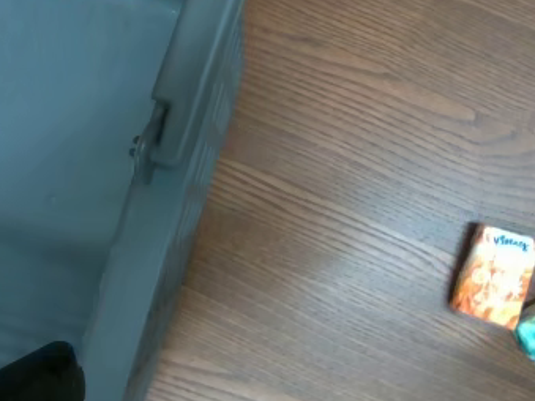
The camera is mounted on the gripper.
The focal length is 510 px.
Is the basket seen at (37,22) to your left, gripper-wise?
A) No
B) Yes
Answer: B
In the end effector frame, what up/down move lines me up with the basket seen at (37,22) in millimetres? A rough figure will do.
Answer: 15 millimetres up
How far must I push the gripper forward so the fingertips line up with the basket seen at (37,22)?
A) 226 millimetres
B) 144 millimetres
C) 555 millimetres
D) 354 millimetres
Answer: D
